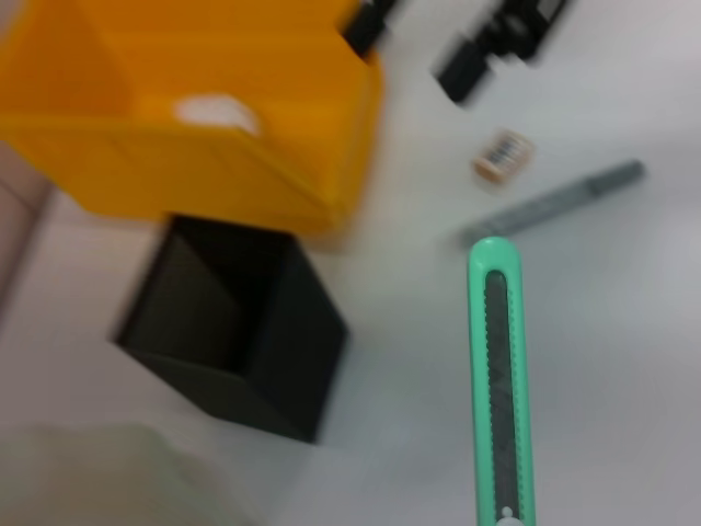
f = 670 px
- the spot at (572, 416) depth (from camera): 33.9 cm
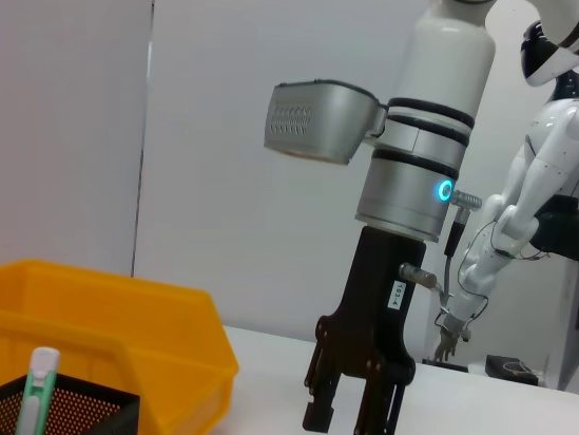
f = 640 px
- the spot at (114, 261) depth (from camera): 83.4 cm
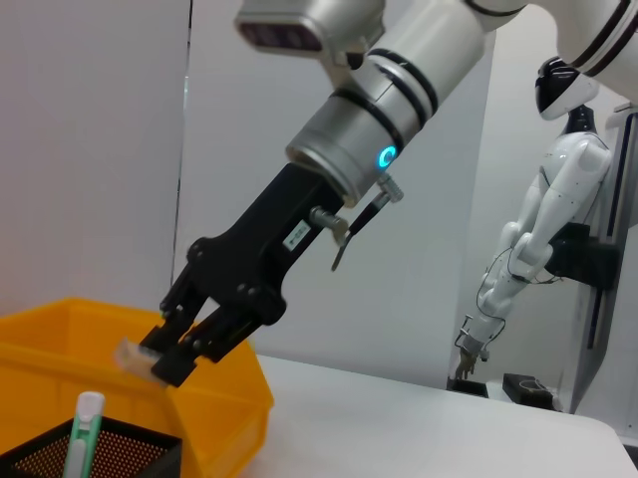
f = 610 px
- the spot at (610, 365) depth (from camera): 183.5 cm
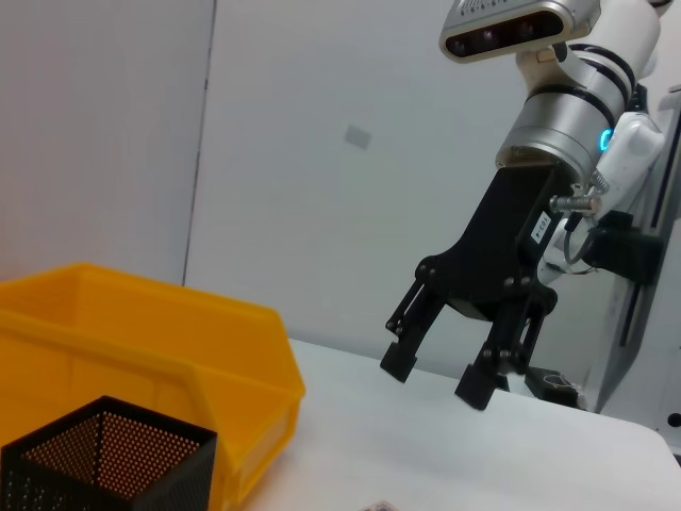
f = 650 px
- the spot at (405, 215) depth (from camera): 77.5 cm
